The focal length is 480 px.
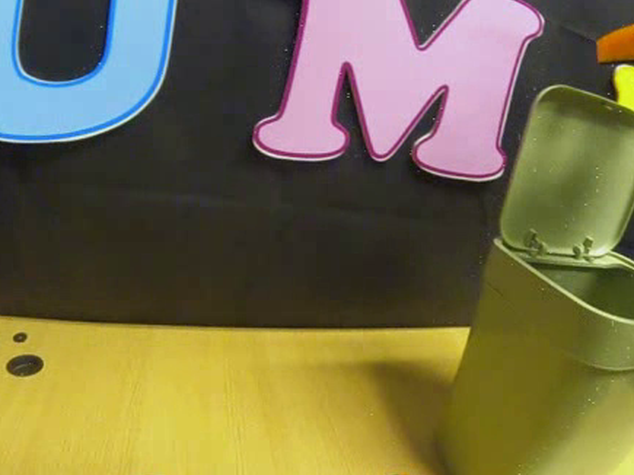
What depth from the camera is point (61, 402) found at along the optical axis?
1.599ft

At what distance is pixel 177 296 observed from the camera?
64.4cm

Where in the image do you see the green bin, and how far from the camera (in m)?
[569,382], 0.330 m

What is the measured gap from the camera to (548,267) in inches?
19.45

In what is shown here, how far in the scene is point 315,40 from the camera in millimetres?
501

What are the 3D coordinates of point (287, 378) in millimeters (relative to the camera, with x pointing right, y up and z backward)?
(-38, -221, -620)

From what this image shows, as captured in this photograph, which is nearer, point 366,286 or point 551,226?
point 551,226

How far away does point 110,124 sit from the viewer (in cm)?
47.6

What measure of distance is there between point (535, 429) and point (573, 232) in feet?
0.86

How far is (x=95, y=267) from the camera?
1.943ft

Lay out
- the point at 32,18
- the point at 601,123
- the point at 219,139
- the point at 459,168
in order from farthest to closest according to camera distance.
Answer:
the point at 459,168 > the point at 219,139 > the point at 601,123 > the point at 32,18

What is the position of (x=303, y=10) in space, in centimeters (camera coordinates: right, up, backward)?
(-0.9, 29.7, -48.1)

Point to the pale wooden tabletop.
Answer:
(241, 426)

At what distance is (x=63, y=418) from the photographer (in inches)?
18.14

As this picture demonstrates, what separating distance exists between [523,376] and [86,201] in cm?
54.1

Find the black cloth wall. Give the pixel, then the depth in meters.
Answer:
[212,222], 0.597 meters

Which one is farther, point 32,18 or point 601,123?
point 601,123

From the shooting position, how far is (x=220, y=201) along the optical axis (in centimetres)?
58.4

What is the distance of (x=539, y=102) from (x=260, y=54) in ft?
1.01

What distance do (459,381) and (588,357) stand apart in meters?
0.21
